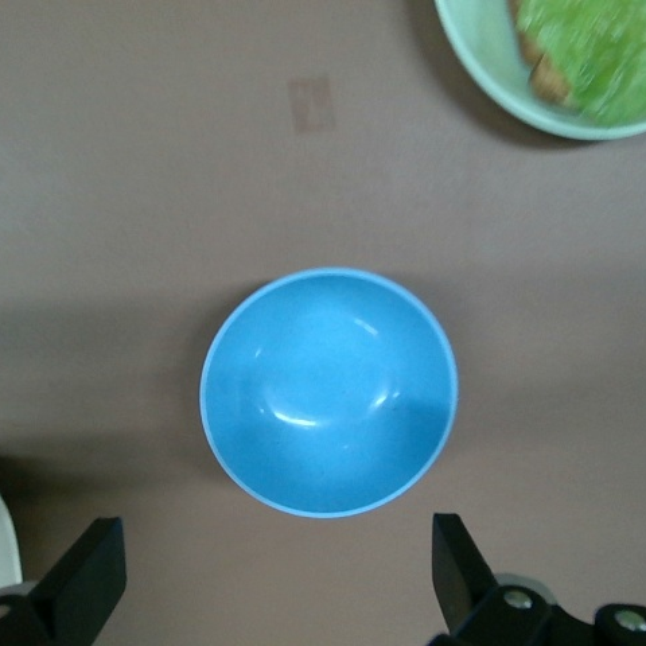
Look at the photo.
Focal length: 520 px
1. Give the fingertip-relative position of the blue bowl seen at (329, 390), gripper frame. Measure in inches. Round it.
1 in to the right, 0 in up, 6 in forward.
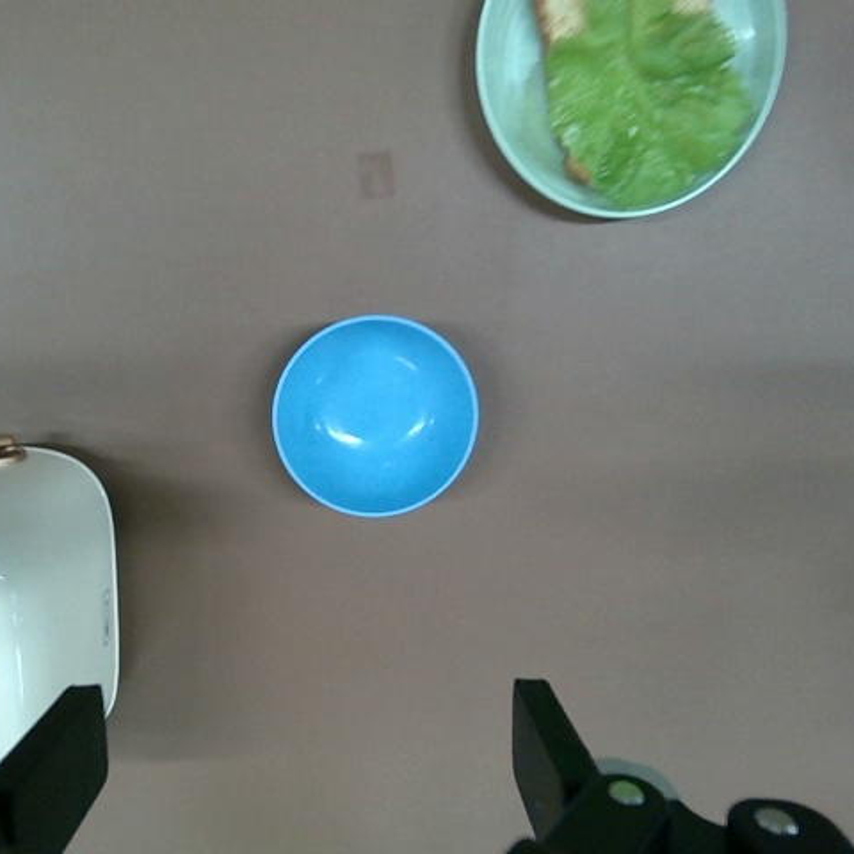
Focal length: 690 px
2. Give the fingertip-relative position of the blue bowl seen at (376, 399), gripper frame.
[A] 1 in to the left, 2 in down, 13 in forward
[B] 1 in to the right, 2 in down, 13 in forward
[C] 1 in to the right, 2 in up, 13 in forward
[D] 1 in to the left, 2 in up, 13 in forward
C
